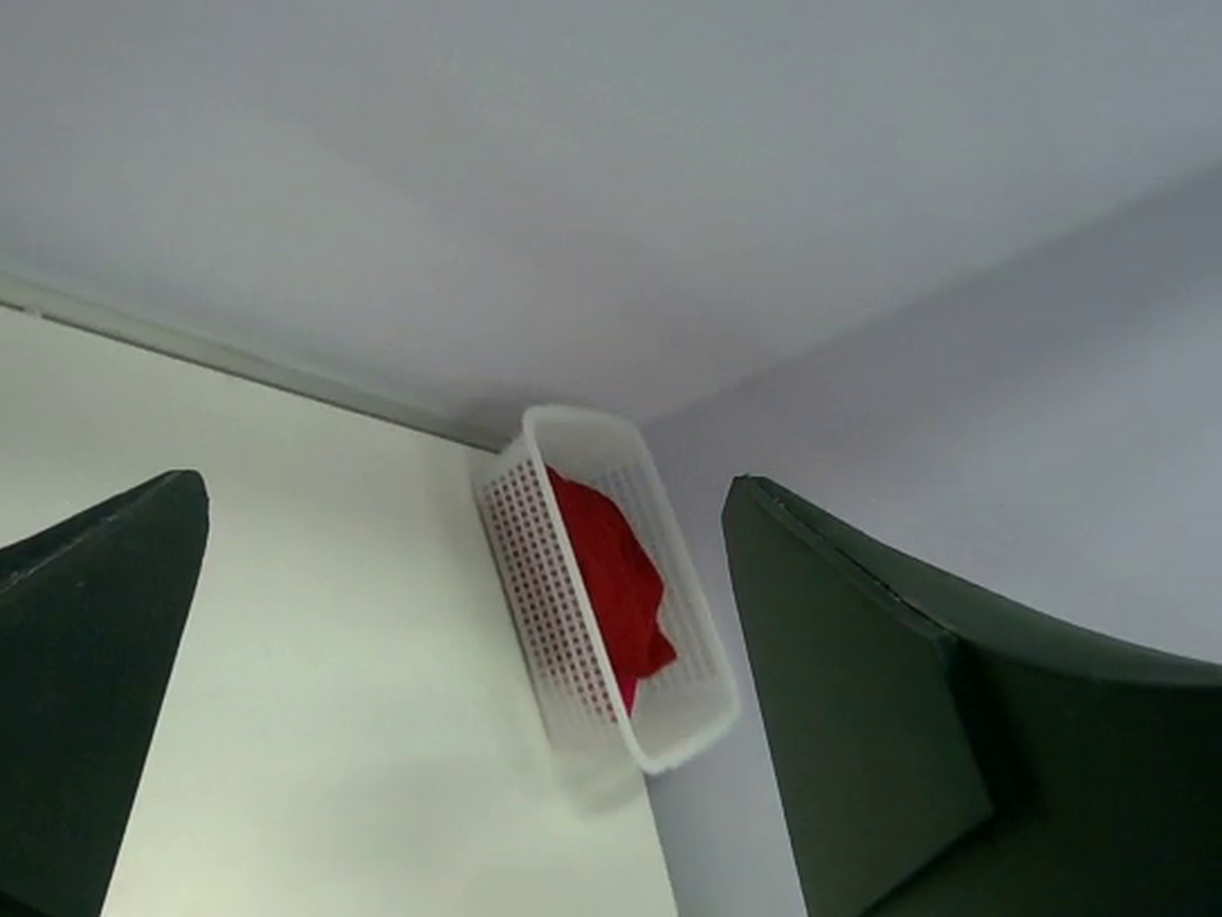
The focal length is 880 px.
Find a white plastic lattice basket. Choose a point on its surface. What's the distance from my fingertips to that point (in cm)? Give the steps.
Where the fingertips would meet: at (459, 492), depth ~ 14.9 cm
White plastic lattice basket: at (686, 709), depth ~ 90.8 cm
Ahead = object depth - fingertip depth = 90.8 - 14.9 = 75.9 cm
Right of the fingertips ~ 20.7 cm
Down from the fingertips ~ 31.2 cm
Total distance = sqrt(ahead**2 + right**2 + down**2) = sqrt(75.9**2 + 20.7**2 + 31.2**2) = 84.6 cm
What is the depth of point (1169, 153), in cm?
75.8
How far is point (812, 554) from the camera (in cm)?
10.7
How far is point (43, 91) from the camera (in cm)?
46.9
